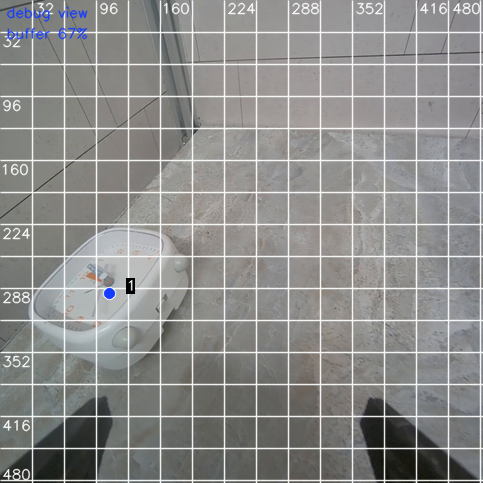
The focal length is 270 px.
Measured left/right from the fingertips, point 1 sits 8 centimeters to the left.
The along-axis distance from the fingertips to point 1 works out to 9 centimeters.
